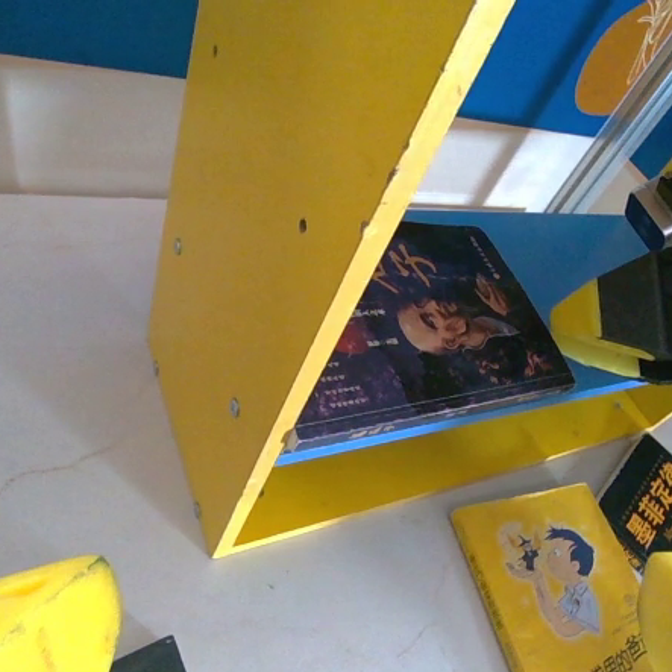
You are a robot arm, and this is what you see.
Question: Which lateral side of the cover near (445, 340), as seen in the photo, are the fingertips on?
Answer: left

Question: Seen from the wrist camera, is moving the cover near (445, 340) toward the yellow cartoon book near (548, 565) a move to the right or to the left?
Answer: right

Question: For the yellow cartoon book near (548, 565) to reach the cover near (445, 340), which vertical direction in the image does it need to move?
Answer: up

